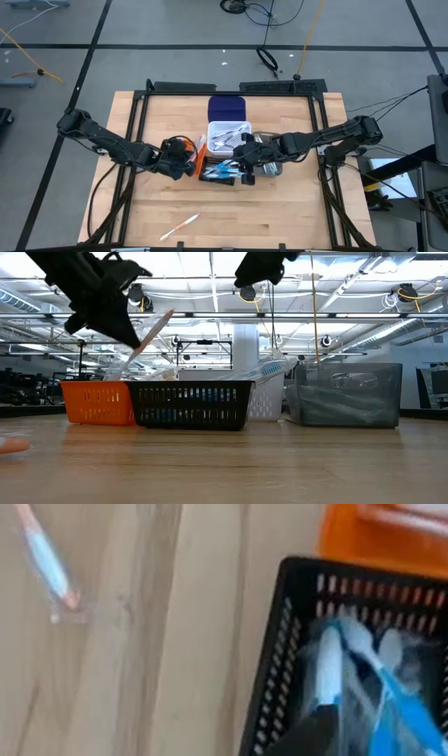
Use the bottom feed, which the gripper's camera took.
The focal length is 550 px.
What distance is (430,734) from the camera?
0.242 meters

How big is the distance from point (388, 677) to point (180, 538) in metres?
0.178

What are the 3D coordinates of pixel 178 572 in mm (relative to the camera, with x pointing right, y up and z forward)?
(-27, 38, 368)

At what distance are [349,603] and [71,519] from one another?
0.670 ft

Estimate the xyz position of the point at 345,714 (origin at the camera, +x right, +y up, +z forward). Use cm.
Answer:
(6.2, -4.4, 27.4)

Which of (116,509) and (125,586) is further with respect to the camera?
(116,509)

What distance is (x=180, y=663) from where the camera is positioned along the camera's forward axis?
34.0cm

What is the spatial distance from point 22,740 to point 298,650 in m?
0.162

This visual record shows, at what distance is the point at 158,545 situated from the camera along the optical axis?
37.9 cm

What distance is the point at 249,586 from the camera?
0.354m

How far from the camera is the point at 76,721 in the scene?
1.098ft

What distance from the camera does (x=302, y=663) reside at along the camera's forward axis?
31.4 centimetres

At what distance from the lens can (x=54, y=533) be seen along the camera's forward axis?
1.300ft

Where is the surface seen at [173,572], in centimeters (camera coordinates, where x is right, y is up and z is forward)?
(-3.0, 3.8, 36.8)

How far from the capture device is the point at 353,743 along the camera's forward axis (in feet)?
0.863

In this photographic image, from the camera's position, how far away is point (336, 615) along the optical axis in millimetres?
317

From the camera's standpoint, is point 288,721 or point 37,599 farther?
point 37,599

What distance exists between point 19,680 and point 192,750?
0.113m

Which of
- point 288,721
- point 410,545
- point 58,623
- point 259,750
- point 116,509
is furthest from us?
point 116,509

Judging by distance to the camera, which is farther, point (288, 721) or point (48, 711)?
point (48, 711)

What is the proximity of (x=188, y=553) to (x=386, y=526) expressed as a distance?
0.132 metres

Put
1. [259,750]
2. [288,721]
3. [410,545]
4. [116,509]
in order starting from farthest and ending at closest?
[116,509] → [410,545] → [288,721] → [259,750]
